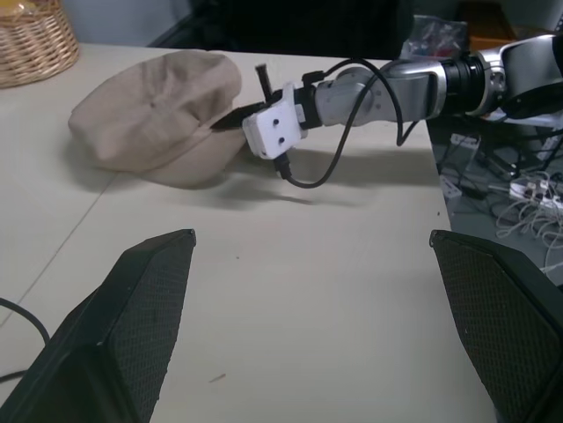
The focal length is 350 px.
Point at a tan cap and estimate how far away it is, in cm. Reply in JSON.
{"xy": [143, 123], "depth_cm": 40.2}
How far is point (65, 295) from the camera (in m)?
0.31
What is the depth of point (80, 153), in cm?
44.9
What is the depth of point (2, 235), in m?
0.36
